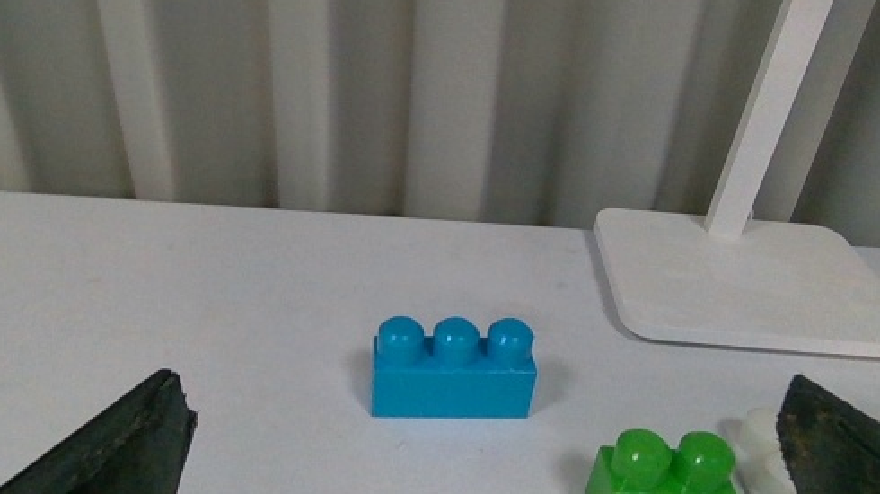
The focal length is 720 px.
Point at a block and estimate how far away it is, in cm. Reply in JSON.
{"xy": [451, 374], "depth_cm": 42.0}
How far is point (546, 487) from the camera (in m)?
0.40
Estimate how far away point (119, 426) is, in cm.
8.3
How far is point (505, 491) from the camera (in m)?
0.40
